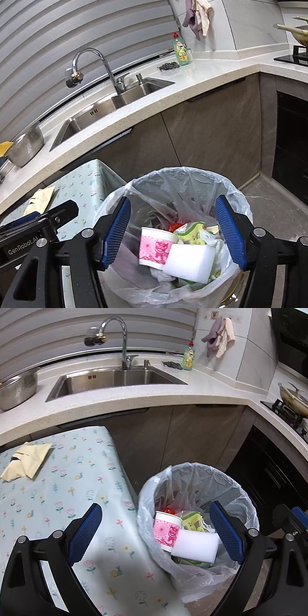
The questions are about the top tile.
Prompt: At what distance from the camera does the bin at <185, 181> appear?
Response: It's about 34.0 centimeters away.

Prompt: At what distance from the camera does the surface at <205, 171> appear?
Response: It's about 29.9 centimeters away.

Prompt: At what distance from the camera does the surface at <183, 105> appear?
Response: It's about 57.3 centimeters away.

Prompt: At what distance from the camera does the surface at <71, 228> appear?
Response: It's about 31.4 centimeters away.

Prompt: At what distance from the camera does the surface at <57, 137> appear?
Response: It's about 69.6 centimeters away.

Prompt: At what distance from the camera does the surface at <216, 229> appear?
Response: It's about 37.8 centimeters away.

